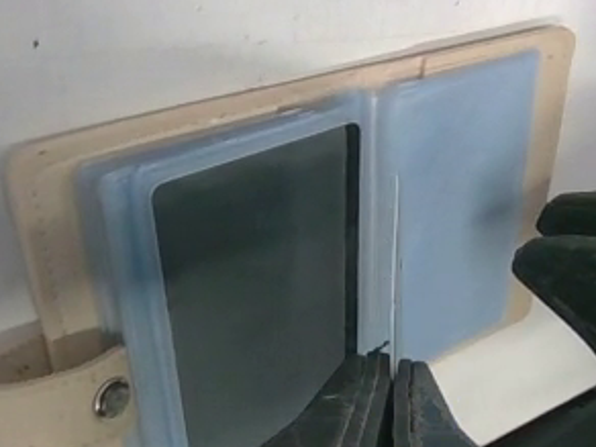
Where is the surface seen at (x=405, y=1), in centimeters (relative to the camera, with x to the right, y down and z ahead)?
(2.6, -5.4, 19.6)

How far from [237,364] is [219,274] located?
27 millimetres

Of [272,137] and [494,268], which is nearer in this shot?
[272,137]

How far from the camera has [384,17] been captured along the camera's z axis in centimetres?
19.4

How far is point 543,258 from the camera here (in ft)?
0.696

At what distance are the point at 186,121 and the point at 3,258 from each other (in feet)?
0.149

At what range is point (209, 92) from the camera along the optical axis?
176 mm

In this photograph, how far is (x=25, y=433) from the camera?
166mm

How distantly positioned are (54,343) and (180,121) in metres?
0.053

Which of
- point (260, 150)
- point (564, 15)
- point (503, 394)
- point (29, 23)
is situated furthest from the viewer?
point (503, 394)

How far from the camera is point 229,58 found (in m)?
0.176

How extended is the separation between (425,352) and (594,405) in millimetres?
156

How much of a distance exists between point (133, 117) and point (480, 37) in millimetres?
99

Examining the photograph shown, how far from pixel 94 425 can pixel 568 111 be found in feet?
0.559

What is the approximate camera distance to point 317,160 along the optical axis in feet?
0.607

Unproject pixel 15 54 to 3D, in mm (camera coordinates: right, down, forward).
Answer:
(-49, -29, 150)

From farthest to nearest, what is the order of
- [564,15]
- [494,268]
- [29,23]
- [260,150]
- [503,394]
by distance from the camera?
[503,394] → [494,268] → [564,15] → [260,150] → [29,23]

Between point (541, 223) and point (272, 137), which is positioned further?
point (541, 223)

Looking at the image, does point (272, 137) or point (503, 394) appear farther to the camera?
point (503, 394)

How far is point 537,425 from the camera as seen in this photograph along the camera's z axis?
332 mm

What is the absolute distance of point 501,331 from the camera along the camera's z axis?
0.923 feet

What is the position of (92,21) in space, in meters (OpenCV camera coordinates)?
(-0.037, -0.037, 0.156)

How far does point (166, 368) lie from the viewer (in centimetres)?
18.2
